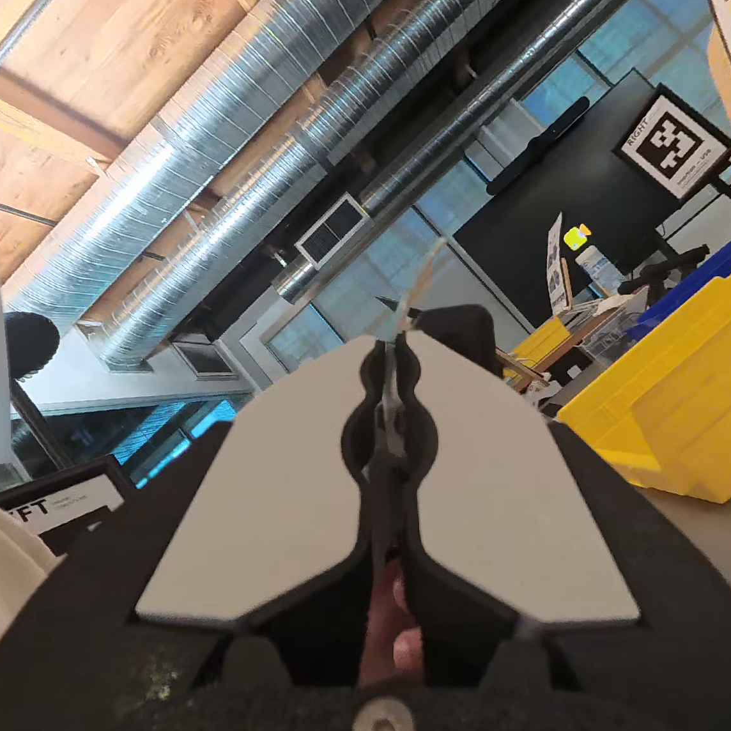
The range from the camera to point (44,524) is 67cm.
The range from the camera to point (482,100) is 445cm.
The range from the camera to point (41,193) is 328cm.
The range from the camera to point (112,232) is 298cm.
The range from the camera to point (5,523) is 34cm.
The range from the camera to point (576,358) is 194cm.
